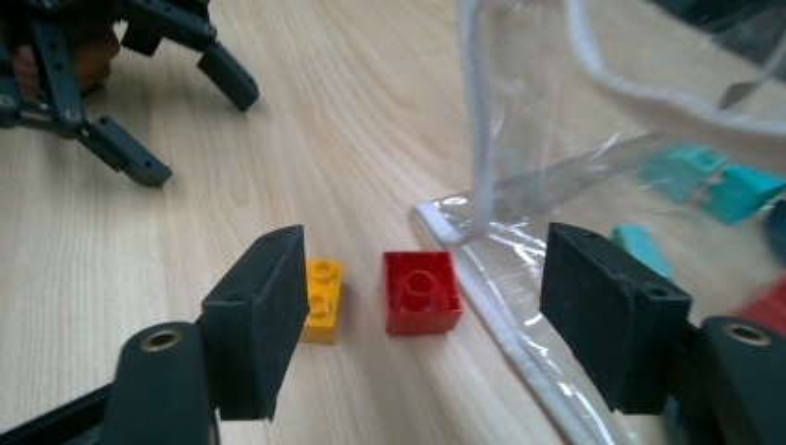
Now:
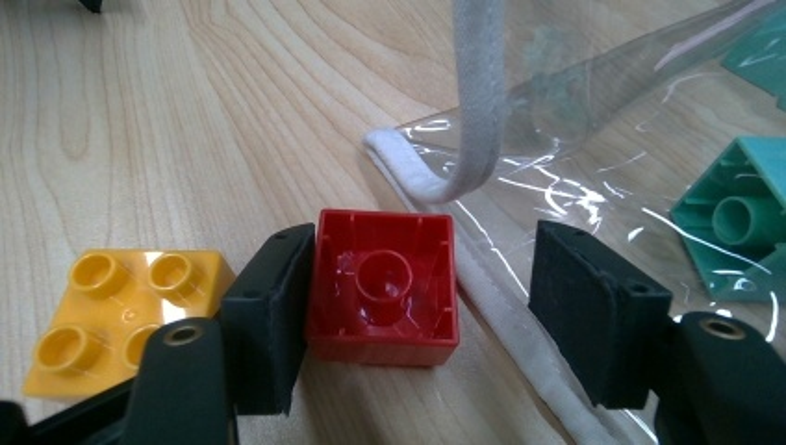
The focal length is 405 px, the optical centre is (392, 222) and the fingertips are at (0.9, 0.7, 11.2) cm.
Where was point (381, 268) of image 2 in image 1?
[419, 280]
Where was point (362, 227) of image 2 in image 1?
[405, 259]
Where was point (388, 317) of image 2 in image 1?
[423, 305]
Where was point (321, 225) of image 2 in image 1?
[384, 259]
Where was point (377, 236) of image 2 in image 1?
[414, 264]
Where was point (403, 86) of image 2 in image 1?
[435, 174]
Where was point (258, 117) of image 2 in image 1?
[347, 187]
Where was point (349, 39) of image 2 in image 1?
[401, 141]
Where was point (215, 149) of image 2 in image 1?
[322, 205]
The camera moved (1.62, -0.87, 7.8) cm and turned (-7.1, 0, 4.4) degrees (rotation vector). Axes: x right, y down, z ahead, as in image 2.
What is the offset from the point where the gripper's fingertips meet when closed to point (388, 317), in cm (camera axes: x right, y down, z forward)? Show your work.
Match in image 1: (423, 305)
Lens distortion: small
Corrected for the turn = (423, 305) rotated by (7.1, 0, -4.4) degrees = (427, 251)
Parallax in y = 251 - 317 = -66 px
Pixels from centre = 251 - 222 = 29 px
Depth = (focal length · move down - pixels from centre · move ahead) / parallax = (405 · (-0.87) - 29 · 7.8) / (-66) = (-352.35 - 226.2) / (-66) = -578.55 / (-66) = 8.8 cm
Right of the camera = (x - centre x) · depth / focal length = (388 - 392) · 8.8 / 405 = -0.1 cm
Down from the camera = (y - centre y) · depth / focal length = (317 - 222) · 8.8 / 405 = 2.1 cm
From the fingertips = (right, down, depth) - fingertips = (-0.1, 2.1, 8.8) - (0.9, 0.7, 11.2) = (-1.0, 1.4, -2.4) cm
If I closed now, would that point be between the fingertips? maybe
